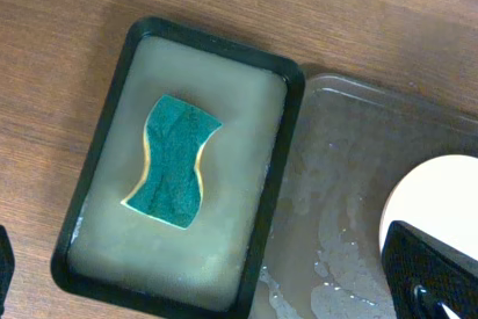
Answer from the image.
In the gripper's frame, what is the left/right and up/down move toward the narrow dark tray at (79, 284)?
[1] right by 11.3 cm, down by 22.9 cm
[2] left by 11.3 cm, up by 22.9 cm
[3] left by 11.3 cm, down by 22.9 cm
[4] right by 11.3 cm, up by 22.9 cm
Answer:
[3]
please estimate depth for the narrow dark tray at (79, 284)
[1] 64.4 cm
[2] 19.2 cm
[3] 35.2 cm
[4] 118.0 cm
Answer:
[3]
